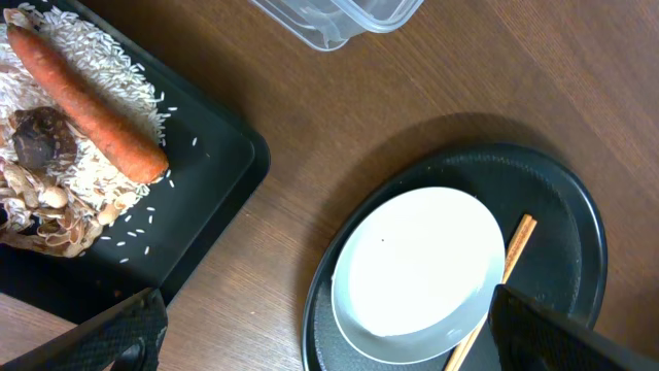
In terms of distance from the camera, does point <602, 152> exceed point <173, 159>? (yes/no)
Yes
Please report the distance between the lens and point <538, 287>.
About 39.1 centimetres
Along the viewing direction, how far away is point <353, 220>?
About 30.6 centimetres
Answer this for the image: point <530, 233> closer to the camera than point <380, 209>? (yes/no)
No
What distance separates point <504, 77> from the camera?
About 32.7 centimetres
